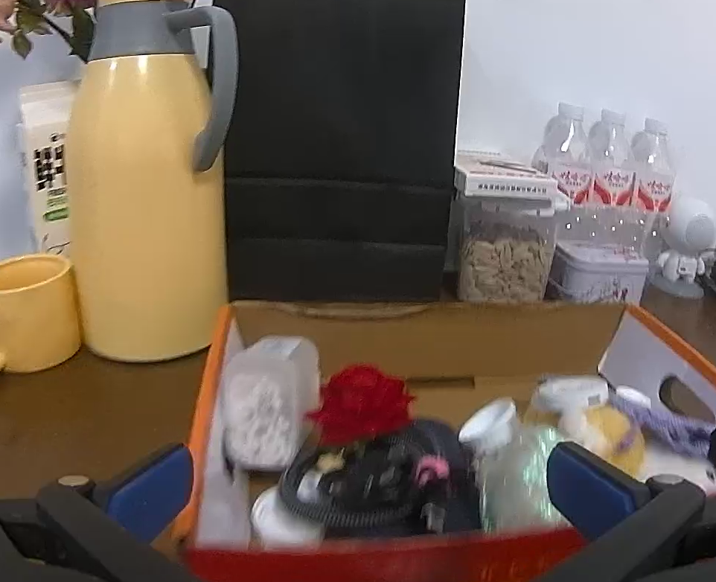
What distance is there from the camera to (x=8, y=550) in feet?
0.21

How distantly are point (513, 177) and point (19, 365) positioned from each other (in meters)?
0.48

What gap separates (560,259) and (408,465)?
1.418ft

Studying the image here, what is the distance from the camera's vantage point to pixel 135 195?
1.312 feet

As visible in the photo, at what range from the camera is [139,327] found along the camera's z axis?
43.4 cm

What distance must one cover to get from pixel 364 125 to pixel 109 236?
26.9 centimetres

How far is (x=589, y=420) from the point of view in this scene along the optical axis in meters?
0.27

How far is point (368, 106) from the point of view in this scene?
53.2 centimetres

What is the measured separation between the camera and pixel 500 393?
42.8cm

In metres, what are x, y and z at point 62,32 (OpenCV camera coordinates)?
(-0.296, -0.260, 0.456)

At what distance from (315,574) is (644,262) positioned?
1.784 feet

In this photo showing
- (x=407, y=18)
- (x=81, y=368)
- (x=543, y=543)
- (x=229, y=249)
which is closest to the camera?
(x=543, y=543)

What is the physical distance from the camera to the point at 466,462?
0.893 feet

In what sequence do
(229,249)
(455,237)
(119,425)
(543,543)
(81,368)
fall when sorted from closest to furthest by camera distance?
(543,543) < (119,425) < (81,368) < (229,249) < (455,237)

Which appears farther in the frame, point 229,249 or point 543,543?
point 229,249

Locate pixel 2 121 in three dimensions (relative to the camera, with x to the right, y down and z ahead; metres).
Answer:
(-0.469, -0.227, 0.603)

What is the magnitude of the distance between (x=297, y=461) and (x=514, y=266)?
0.37 meters

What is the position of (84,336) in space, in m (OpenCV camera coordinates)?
(-0.249, 0.039, 0.463)

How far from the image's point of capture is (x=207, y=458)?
0.24 meters

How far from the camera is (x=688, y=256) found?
26.58 inches

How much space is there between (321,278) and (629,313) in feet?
1.01

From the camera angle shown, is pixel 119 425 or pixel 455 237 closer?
pixel 119 425
